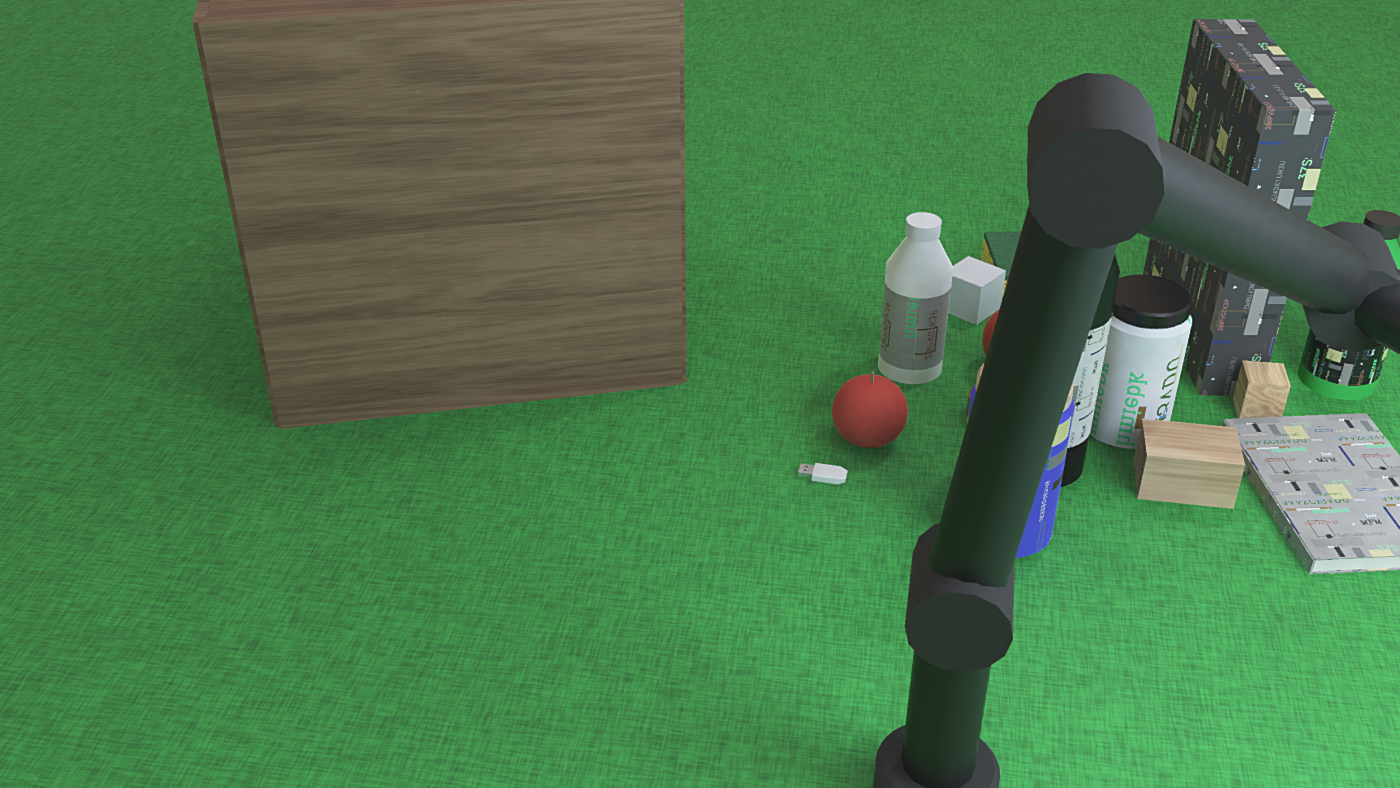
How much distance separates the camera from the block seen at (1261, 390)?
Around 123.0 cm.
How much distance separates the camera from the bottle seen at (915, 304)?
Around 125.3 cm.
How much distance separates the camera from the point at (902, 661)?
Around 101.0 cm.
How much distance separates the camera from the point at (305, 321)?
Around 119.0 cm.
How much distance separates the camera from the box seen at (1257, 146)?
Around 114.8 cm.
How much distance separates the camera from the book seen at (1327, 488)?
Around 114.9 cm.
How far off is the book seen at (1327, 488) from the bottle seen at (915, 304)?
Around 36.4 cm.
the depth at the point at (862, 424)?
Around 118.5 cm.
